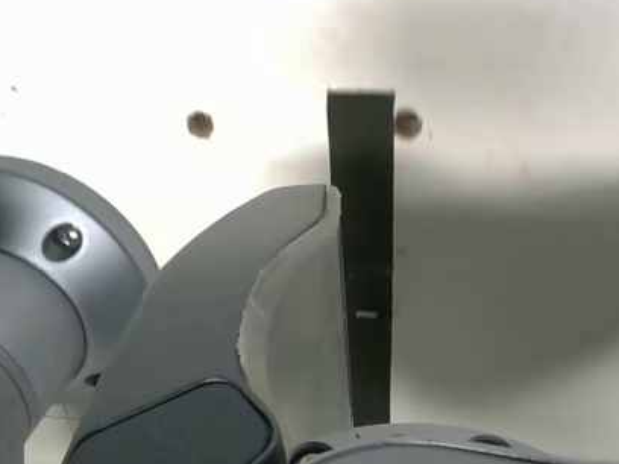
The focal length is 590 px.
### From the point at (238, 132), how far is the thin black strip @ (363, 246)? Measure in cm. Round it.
about 6 centimeters

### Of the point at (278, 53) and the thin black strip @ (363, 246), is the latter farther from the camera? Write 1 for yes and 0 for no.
1

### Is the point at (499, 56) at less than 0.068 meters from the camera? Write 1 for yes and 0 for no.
0

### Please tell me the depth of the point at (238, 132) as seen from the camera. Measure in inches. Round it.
about 7 inches

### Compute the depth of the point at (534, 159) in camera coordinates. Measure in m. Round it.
about 0.18 meters

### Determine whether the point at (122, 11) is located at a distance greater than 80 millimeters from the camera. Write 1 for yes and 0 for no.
1

